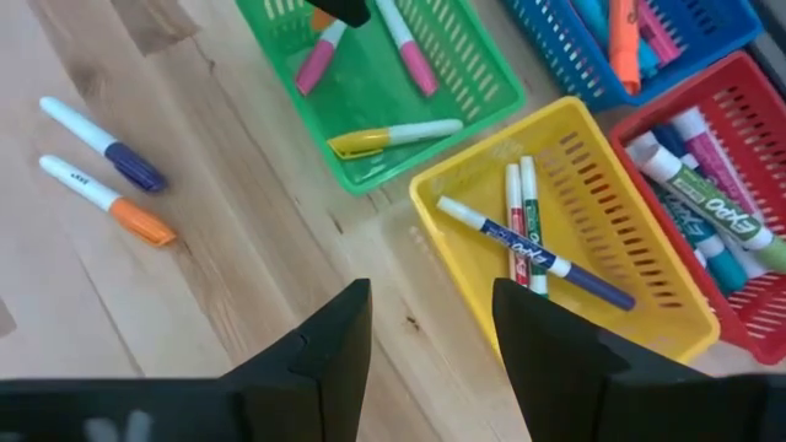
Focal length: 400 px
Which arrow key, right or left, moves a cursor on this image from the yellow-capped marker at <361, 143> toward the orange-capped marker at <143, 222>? Left.
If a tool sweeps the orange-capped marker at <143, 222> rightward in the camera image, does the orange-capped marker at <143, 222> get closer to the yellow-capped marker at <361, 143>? Yes.
